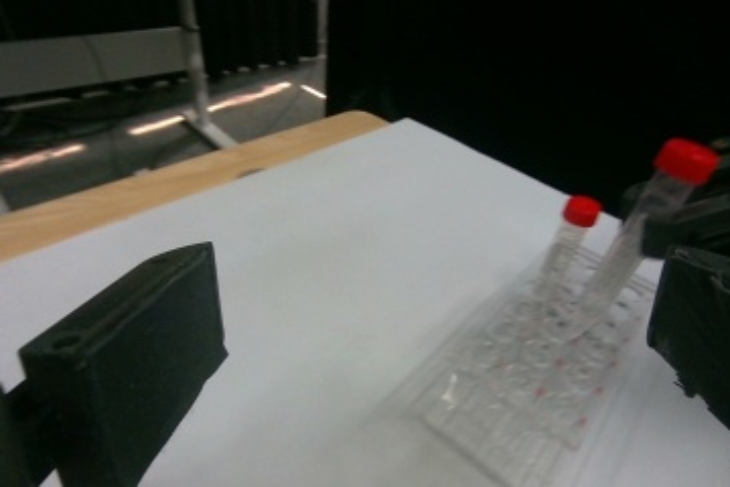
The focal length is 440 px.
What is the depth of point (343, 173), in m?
0.509
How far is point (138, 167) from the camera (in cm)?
154.3
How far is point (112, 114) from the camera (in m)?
1.800
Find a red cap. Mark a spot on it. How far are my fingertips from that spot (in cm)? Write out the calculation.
Where the fingertips would meet: pixel (431, 273), depth ≈ 11.4 cm
Red cap: pixel (688, 159), depth ≈ 18.3 cm
Forward = object depth − fingertip depth = 18.3 − 11.4 = 6.9 cm
Right of the fingertips ≈ 11.4 cm
Down from the fingertips ≈ -4.3 cm
Straight-line distance = √(forward² + right² + down²) = √(6.9² + 11.4² + (-4.3)²) = 14.0 cm
